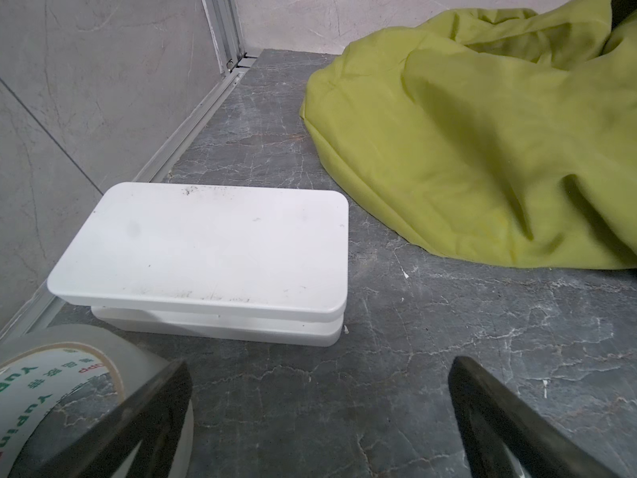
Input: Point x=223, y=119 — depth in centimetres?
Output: about 28.6 centimeters
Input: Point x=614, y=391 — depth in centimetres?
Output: about 14.2 centimeters
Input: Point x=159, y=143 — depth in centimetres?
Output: about 33.4 centimeters
